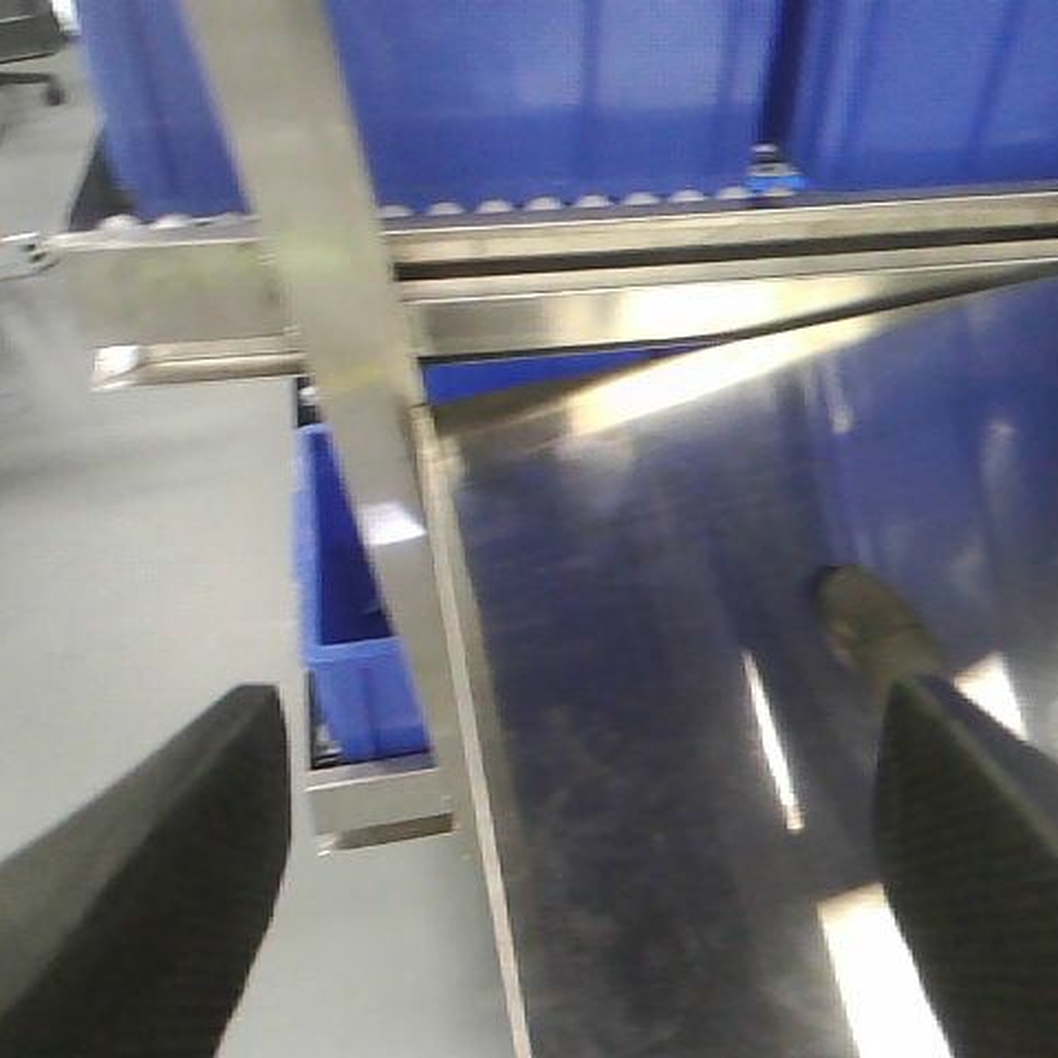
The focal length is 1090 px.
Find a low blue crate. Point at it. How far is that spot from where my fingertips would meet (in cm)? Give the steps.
Where the fingertips would meet: at (593, 754), depth ≈ 12.0 cm
Low blue crate: at (353, 651), depth ≈ 98.3 cm
Ahead = object depth - fingertip depth = 98.3 - 12.0 = 86.3 cm
Right of the fingertips ≈ -21.4 cm
Down from the fingertips ≈ 12.3 cm
Distance = √(ahead² + right² + down²) = √(86.3² + (-21.4)² + 12.3²) = 89.8 cm
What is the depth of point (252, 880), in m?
0.107
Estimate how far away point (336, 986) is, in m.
1.224
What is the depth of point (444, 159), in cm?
75.8
